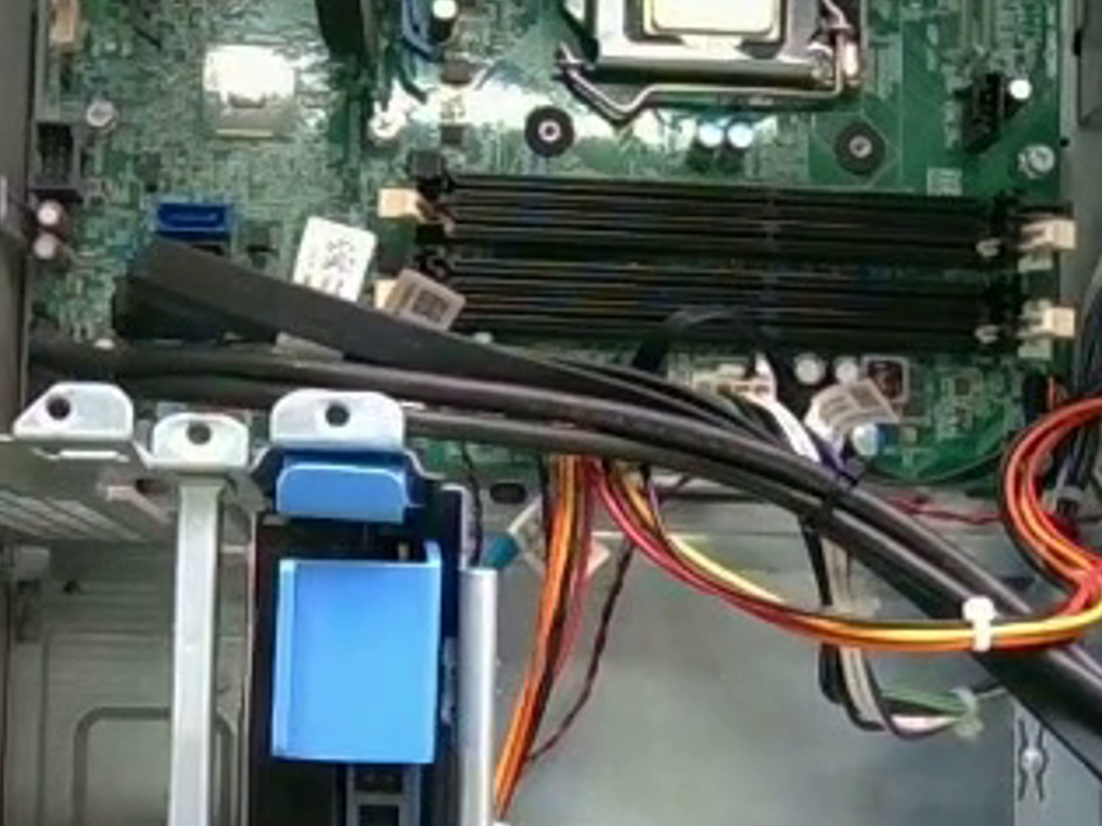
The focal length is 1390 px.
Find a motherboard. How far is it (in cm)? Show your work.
Position in the image: (575, 54)
Edges: (38, 74), (1062, 123)
Size in the image = √((1062 - 38)² + (123 - 74)²) = 1025 px
Actual size ≈ 24.5 cm
Depth = focal length · actual size / size in the image = 1390 · 24.5 / 1025 = 33.2 cm
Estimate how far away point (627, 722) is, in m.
0.339
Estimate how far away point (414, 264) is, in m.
0.314
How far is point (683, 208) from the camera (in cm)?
32.2
